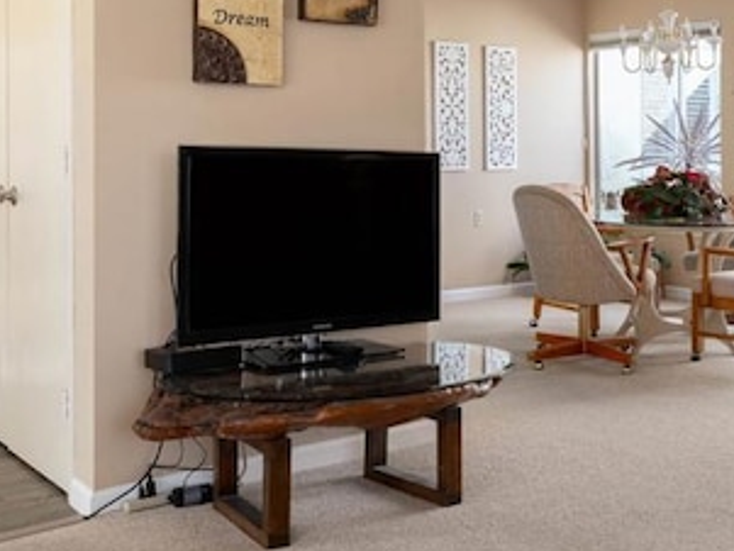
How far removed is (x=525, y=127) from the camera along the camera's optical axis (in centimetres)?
793

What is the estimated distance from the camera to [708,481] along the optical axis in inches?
133

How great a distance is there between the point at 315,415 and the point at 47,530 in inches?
35.4

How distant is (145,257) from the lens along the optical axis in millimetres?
3022

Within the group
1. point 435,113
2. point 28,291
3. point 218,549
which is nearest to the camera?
point 218,549

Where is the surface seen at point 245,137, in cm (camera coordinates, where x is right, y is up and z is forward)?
(-40, 45, 318)

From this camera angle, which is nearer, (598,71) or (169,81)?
(169,81)

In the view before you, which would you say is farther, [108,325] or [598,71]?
[598,71]

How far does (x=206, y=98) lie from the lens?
3.09m

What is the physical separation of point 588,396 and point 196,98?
2.41 metres

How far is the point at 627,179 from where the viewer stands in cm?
828

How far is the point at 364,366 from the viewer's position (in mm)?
3014

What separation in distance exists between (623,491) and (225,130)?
1.73 metres

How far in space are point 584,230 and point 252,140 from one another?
7.30 ft

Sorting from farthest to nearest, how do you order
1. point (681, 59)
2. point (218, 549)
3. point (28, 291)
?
point (681, 59)
point (28, 291)
point (218, 549)

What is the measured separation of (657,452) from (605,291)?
4.51ft

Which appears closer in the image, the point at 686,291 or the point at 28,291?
the point at 28,291

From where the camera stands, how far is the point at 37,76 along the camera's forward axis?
3.26 metres

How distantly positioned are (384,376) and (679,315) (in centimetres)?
394

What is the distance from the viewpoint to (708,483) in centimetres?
334

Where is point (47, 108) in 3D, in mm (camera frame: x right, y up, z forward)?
(-1040, 544, 3182)

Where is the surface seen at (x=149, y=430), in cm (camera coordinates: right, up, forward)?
(-57, -40, 259)

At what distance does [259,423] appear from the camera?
260 cm
